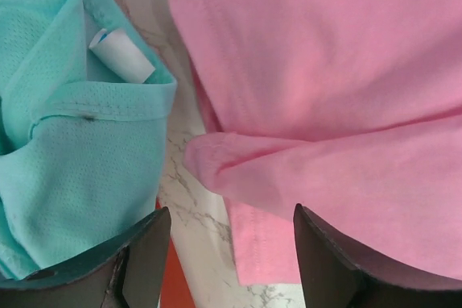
The pink cloth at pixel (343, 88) left of the gripper? Write 1 for yes and 0 for no. 0
How far in front of the end effector tip, along its axis, is the pink cloth in cm? around 5.8 centimetres
